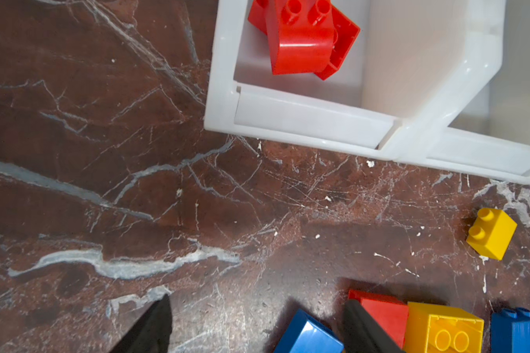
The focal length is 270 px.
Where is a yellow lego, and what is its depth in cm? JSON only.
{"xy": [444, 331], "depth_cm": 18.5}
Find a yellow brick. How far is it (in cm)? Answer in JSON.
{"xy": [491, 231], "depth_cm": 20.3}
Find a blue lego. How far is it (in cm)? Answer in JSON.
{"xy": [308, 349], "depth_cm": 16.6}
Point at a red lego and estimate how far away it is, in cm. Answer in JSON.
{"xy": [389, 311], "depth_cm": 18.1}
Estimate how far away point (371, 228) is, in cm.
19.7
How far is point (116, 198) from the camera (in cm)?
15.8
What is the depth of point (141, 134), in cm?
16.3
